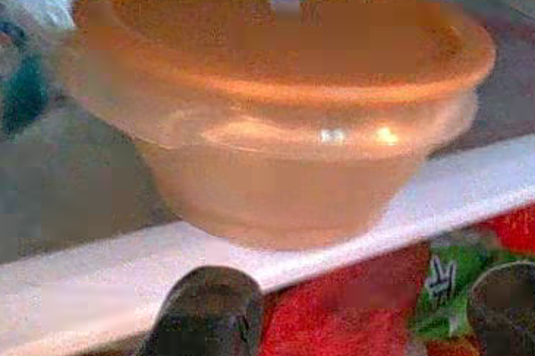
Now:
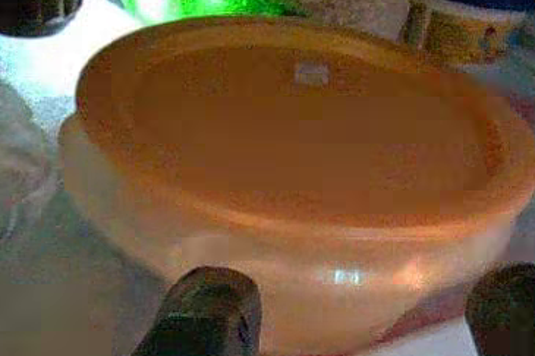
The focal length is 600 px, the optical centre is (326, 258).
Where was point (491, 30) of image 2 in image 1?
out of view
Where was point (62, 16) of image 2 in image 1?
out of view
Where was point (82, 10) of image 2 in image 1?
out of view
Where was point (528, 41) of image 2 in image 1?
out of view
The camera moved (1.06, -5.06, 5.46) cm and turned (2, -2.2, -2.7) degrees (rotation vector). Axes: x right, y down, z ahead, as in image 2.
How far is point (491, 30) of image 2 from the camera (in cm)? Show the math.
Match in image 1: out of view, so can't triangulate
Estimated depth ≈ 36.9 cm
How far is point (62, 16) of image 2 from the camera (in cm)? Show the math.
Match in image 1: out of view, so can't triangulate
Estimated depth ≈ 30.1 cm
